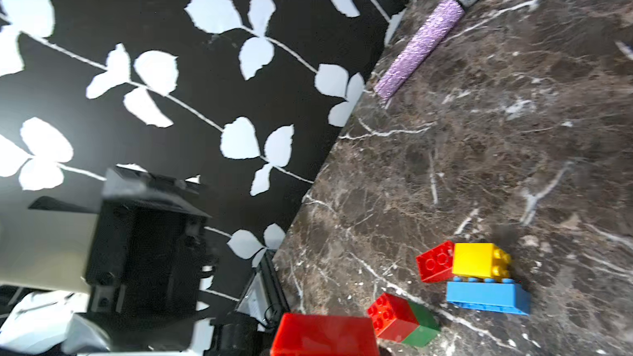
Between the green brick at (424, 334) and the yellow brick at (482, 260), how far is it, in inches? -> That's roughly 3.9 inches.
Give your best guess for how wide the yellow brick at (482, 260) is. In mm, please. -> About 32 millimetres.
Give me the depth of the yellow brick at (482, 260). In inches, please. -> Looks like 10.9 inches.
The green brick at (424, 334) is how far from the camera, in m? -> Roughly 0.309 metres.
